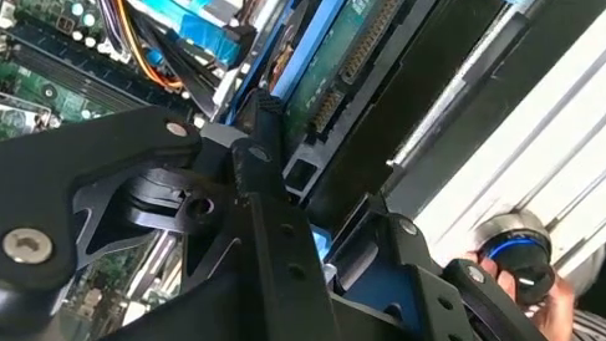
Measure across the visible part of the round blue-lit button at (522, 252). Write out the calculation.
Real span ≈ 7.1 cm
Edges: (492, 218), (551, 285)
Span in the image = sqrt((551 - 492)^2 + (285 - 218)^2) = 89 px
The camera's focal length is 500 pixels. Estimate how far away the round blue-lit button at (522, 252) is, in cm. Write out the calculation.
Distance = focal length * real span / span in the image = 500 * 7.1 / 89 = 39.9 cm
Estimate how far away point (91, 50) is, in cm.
33.8
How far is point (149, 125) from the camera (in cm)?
10.5
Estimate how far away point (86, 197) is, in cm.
8.6
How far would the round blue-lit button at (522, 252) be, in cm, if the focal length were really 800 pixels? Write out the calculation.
Distance = focal length * real span / span in the image = 800 * 7.1 / 89 = 63.8 cm
